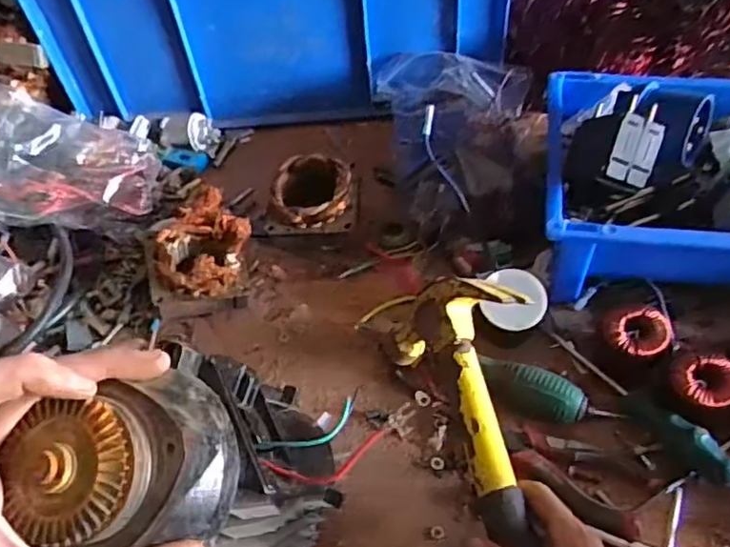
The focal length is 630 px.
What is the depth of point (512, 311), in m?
0.478
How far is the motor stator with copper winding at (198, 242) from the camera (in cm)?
54.5
